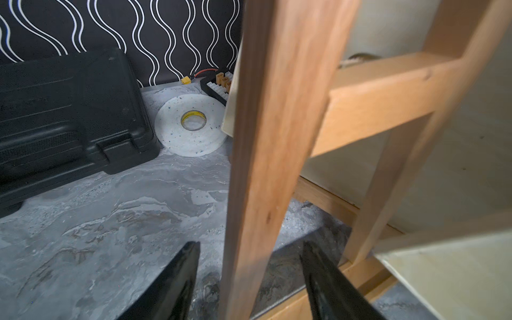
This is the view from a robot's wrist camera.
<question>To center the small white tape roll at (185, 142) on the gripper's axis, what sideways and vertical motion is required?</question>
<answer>10.3 centimetres left, 2.6 centimetres down</answer>
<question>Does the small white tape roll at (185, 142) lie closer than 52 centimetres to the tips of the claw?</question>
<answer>Yes</answer>
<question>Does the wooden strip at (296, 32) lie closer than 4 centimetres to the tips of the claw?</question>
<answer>No</answer>
